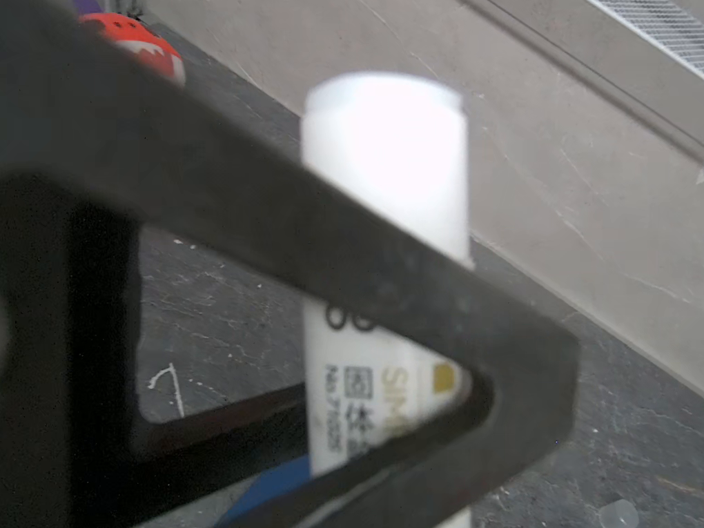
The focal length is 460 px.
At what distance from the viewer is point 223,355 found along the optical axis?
40.6 cm

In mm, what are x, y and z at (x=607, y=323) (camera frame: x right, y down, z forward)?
(358, 78, 609)

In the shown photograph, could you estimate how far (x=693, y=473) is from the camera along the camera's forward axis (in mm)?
478

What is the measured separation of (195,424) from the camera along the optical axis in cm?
8.6

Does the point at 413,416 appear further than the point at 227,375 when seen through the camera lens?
No

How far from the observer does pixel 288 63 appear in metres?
0.66

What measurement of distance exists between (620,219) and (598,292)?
0.10 meters

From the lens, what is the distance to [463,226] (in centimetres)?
6.5

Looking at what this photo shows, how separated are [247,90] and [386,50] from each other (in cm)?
19.9

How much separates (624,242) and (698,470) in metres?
0.27

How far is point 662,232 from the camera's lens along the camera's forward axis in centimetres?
52.7

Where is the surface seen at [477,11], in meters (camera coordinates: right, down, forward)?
(0.140, -0.255, 0.521)

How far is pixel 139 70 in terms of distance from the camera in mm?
36

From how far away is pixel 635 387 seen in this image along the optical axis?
1.758ft

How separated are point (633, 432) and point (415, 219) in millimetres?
564

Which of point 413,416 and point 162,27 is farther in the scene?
point 162,27

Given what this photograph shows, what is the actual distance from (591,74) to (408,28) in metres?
0.21

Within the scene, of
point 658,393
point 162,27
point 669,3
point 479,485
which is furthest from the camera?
point 162,27

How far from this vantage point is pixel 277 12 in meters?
0.64

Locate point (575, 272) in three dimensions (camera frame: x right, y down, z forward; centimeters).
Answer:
(30.5, 1.3, 60.3)

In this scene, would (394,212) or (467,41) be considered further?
(467,41)

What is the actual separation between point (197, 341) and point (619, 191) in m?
0.49

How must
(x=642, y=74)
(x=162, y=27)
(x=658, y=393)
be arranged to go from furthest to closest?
(x=162, y=27) → (x=658, y=393) → (x=642, y=74)
